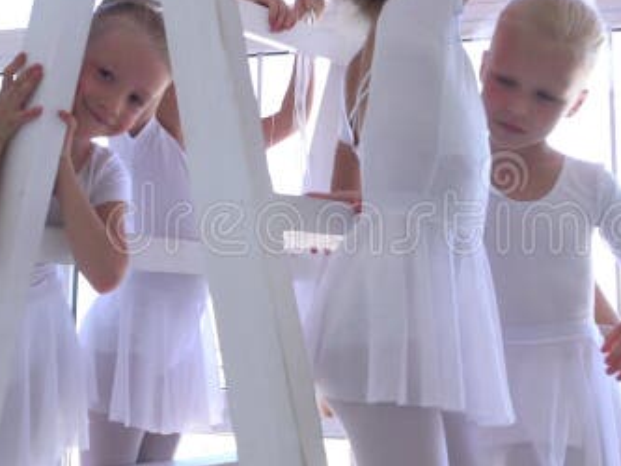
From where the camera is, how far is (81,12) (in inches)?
38.0

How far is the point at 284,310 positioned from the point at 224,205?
4.4 inches

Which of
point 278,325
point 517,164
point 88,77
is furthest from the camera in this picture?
point 517,164

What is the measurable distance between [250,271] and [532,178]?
1.87 feet

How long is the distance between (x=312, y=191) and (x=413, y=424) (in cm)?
46

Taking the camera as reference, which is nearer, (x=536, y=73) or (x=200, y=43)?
(x=200, y=43)

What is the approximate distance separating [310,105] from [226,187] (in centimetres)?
60

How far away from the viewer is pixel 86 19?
0.97m

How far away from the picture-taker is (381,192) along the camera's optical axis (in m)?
1.01

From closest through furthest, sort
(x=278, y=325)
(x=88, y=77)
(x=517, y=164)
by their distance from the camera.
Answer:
(x=278, y=325) → (x=88, y=77) → (x=517, y=164)

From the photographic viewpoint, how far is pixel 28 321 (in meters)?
1.19

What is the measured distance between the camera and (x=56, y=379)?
118 cm

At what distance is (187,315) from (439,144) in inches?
18.5

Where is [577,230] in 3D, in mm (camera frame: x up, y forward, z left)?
(4, 1280, -359)

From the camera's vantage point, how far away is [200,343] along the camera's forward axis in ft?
4.29

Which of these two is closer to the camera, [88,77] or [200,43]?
[200,43]

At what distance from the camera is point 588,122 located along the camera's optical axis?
195cm

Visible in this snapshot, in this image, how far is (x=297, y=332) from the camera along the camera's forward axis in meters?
0.90

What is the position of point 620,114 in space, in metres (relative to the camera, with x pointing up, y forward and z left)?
(0.24, 1.93, -0.63)

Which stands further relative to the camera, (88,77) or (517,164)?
(517,164)

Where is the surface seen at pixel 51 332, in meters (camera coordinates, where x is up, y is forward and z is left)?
(-0.12, 1.20, 0.31)

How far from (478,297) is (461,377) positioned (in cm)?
11

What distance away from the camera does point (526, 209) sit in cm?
129
